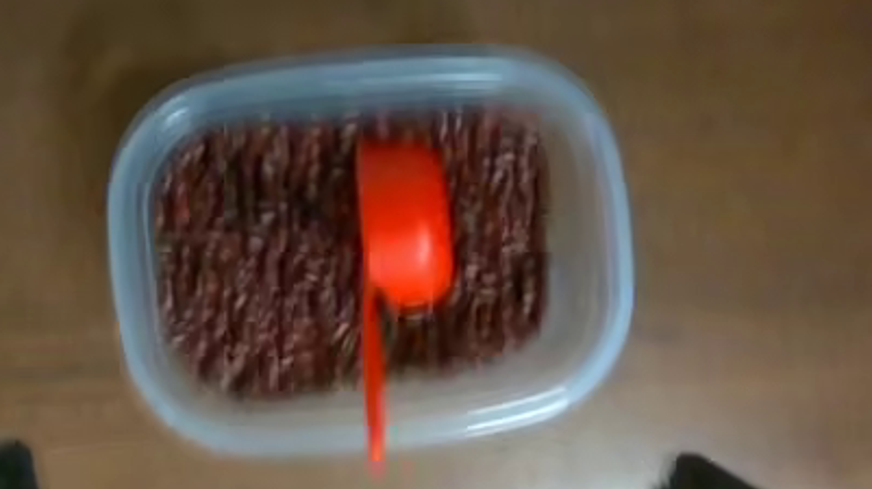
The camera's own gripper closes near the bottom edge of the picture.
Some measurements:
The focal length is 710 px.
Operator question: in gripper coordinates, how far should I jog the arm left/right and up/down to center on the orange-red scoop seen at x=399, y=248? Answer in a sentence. In the gripper's own frame, pointing the fingers straight at the orange-red scoop seen at x=399, y=248 calls for a shift of 1.3cm right and 3.0cm down.
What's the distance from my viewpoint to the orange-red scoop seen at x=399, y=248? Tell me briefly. Somewhere near 22.7cm.
